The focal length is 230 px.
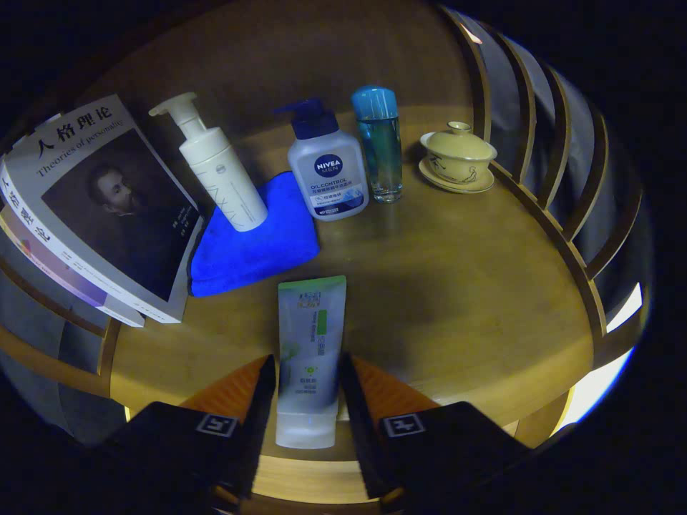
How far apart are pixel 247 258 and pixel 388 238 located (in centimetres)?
13.0

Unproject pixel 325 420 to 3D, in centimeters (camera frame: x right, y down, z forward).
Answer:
(-0.7, 11.7, 11.3)

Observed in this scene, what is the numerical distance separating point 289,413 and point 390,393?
7.4 centimetres

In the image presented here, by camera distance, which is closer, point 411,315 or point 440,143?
point 411,315

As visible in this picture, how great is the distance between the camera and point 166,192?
19.4 centimetres

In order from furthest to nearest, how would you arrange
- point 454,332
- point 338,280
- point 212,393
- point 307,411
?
point 338,280 → point 454,332 → point 307,411 → point 212,393

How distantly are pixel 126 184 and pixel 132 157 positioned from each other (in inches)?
1.50

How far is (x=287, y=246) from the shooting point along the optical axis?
0.20 m

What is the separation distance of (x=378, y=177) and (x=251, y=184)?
4.89 inches

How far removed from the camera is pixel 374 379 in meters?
0.11

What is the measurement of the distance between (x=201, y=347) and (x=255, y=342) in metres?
0.06

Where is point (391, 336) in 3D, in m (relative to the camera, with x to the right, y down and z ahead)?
(0.035, 0.064, 0.156)

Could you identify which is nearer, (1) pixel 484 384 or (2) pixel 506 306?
(1) pixel 484 384

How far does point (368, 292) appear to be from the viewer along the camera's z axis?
0.596 feet

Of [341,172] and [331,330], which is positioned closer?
[331,330]

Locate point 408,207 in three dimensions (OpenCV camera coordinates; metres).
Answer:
(0.069, -0.060, 0.234)

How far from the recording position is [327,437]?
0.347ft

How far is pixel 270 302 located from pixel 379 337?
9.7 centimetres

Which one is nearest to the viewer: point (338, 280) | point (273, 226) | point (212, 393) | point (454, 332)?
point (212, 393)

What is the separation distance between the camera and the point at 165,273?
0.583 feet

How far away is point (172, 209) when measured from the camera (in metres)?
0.20

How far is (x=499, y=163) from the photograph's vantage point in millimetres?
231

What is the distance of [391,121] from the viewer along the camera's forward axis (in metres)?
0.16
